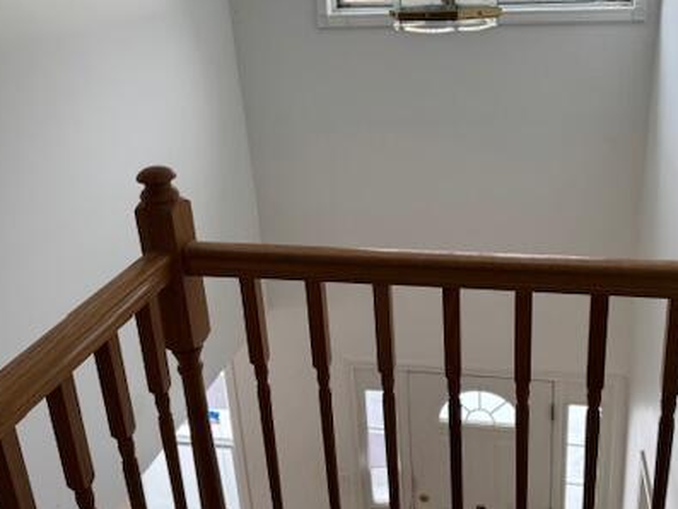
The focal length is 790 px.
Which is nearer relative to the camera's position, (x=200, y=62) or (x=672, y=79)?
(x=672, y=79)

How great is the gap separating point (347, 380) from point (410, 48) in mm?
1949

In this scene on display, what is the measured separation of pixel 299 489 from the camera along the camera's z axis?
4.93 meters

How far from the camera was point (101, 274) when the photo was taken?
114 inches

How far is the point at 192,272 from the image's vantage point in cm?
141

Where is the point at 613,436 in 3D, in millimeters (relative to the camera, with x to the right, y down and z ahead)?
(1528, 1013, 4316)

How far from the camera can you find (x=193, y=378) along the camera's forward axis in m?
1.52

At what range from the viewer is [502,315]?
13.8ft

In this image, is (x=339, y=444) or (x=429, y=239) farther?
(x=339, y=444)

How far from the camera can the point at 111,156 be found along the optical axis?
2.93 meters

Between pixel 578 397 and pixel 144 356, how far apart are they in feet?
11.1

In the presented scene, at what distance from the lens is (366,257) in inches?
50.9

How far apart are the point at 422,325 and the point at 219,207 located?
1.32 m

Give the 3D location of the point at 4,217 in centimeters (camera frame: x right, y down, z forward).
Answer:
(-97, -11, 241)

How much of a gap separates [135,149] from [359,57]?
123cm

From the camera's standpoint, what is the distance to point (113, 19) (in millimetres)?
2887

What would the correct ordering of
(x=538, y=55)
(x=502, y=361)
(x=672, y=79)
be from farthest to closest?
(x=502, y=361) > (x=538, y=55) > (x=672, y=79)

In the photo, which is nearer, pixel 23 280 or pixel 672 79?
pixel 23 280

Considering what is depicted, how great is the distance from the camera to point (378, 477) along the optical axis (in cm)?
493

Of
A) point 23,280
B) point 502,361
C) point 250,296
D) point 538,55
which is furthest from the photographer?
point 502,361

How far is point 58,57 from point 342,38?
1.51 m

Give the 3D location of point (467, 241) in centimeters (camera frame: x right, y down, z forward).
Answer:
(65, -6, 398)

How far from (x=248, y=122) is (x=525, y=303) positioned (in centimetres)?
301
